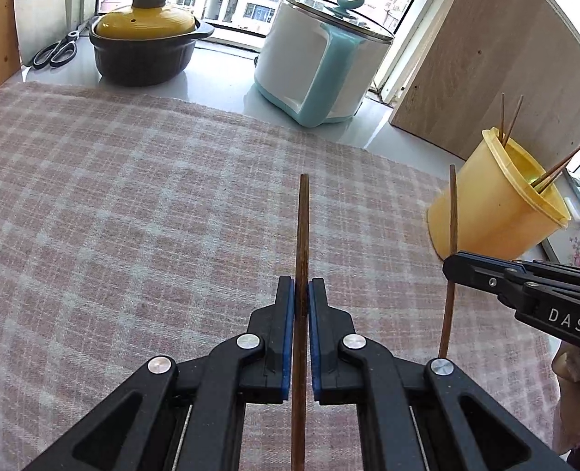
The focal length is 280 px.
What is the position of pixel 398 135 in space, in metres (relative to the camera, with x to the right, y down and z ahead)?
(0.186, -0.170, 0.441)

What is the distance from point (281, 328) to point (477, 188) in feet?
0.843

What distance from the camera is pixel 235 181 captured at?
0.267 m

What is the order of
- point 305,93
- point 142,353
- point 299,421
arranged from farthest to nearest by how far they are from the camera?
point 305,93 → point 142,353 → point 299,421

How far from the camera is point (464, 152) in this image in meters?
0.483

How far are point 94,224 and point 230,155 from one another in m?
0.153

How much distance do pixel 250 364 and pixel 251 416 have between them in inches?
4.82

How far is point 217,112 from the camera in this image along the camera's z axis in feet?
1.036

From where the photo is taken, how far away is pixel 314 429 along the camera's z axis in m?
0.167

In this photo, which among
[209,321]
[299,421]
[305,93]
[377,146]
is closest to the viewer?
[299,421]

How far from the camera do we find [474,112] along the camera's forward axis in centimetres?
41.6

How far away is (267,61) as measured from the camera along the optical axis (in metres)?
0.326

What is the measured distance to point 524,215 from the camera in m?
0.202

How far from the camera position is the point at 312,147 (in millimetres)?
334

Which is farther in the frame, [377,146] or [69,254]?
[377,146]

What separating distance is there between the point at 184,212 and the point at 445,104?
1.515 feet

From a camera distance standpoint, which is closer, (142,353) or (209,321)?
(142,353)

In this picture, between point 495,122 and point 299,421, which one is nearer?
point 299,421

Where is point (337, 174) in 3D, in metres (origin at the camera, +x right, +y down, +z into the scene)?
(0.055, -0.070, 0.320)

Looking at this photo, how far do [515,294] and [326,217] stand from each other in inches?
7.62

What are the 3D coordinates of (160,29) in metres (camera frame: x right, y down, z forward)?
(-0.161, -0.245, 0.251)

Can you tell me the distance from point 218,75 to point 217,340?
370 millimetres

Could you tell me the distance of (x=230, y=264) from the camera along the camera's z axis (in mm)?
220
